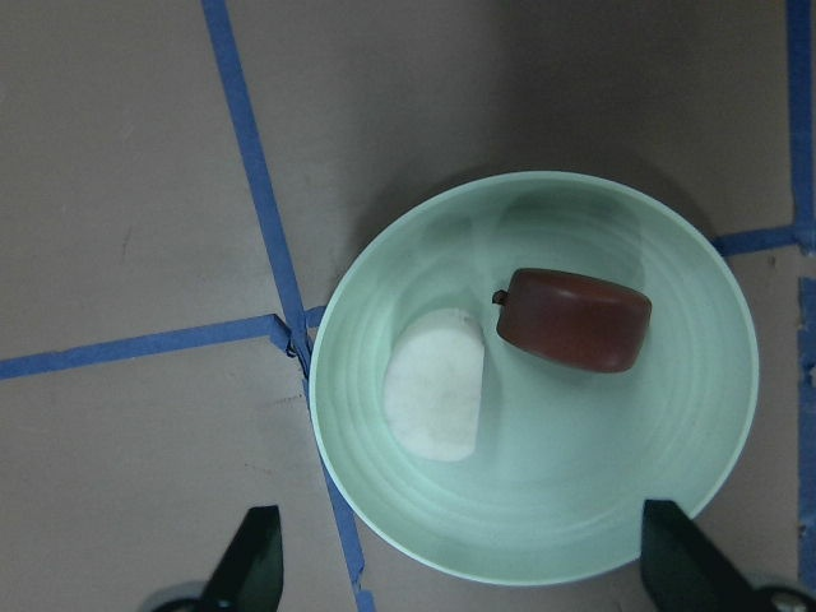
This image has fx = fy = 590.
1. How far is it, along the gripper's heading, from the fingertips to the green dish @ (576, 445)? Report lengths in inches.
Around 5.3 in to go.
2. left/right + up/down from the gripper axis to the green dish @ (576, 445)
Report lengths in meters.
Go 0.069 m right and 0.026 m down.
